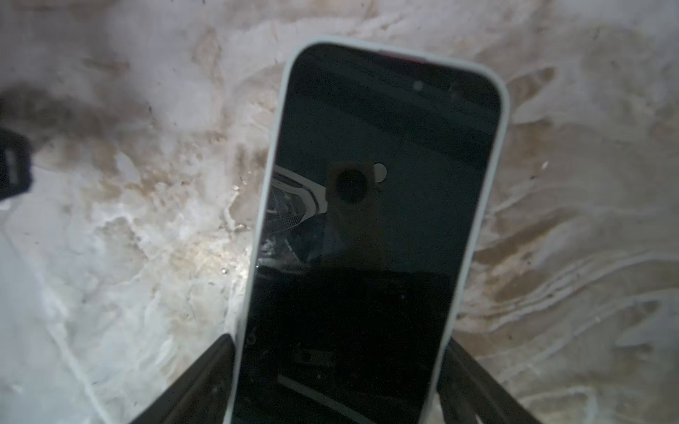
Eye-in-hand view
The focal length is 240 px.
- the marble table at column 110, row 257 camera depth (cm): 9.8
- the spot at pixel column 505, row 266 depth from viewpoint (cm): 9.3
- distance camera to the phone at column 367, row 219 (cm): 9.1
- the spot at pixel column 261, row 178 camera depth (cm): 9.2
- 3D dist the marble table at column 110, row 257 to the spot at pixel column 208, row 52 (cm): 8.7
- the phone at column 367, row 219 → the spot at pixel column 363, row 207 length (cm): 0.5
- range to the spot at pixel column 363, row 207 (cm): 9.0
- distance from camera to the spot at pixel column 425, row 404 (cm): 9.6
